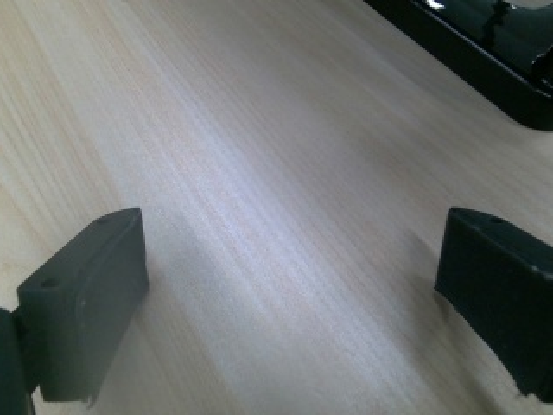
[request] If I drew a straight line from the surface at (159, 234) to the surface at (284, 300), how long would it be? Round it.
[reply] ~4 cm.
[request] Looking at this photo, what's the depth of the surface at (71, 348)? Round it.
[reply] ~6 cm.
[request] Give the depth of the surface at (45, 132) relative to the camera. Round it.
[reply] ~13 cm.
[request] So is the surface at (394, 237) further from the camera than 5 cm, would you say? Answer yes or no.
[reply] Yes.
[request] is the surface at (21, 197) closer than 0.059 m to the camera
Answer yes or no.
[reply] No.
